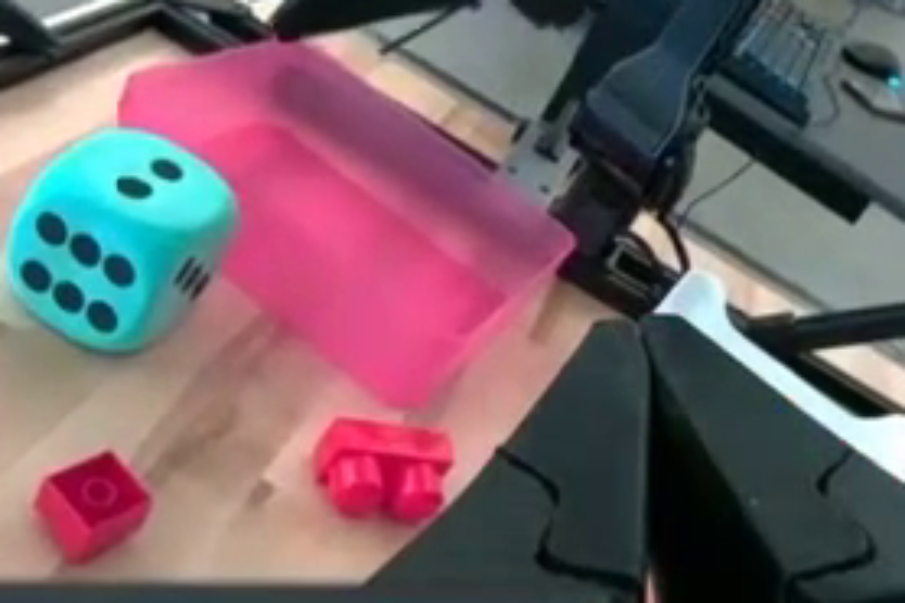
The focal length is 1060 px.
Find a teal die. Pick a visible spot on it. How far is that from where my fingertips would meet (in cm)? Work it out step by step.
Where the fingertips would meet: pixel (640, 361), depth ~ 11.0 cm
Teal die: pixel (125, 226), depth ~ 48.7 cm
Forward = object depth - fingertip depth = 48.7 - 11.0 = 37.7 cm
Right of the fingertips ~ -20.3 cm
Down from the fingertips ~ 0.4 cm
Total distance = sqrt(forward**2 + right**2 + down**2) = sqrt(37.7**2 + (-20.3)**2 + 0.4**2) = 42.8 cm
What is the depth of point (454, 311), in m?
0.69
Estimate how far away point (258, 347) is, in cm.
57.4
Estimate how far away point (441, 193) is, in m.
0.76
